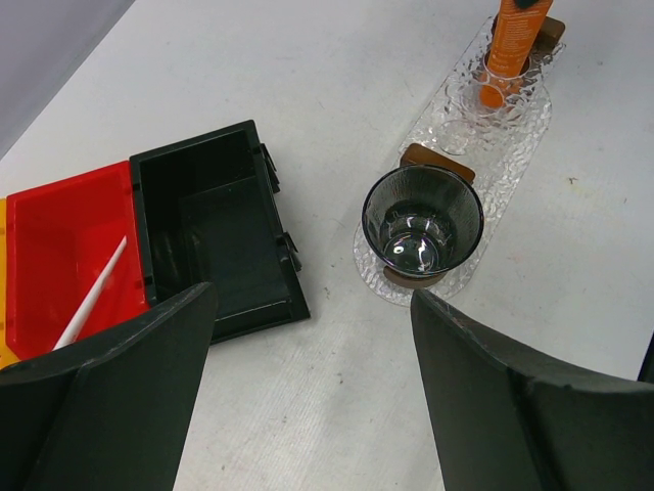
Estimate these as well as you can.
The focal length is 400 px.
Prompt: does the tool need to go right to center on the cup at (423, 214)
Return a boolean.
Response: true

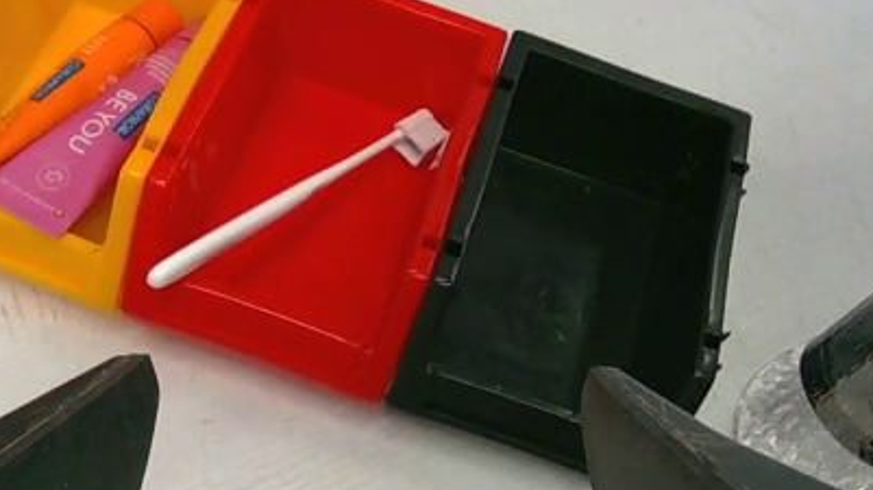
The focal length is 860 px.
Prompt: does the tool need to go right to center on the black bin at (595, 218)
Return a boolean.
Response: true

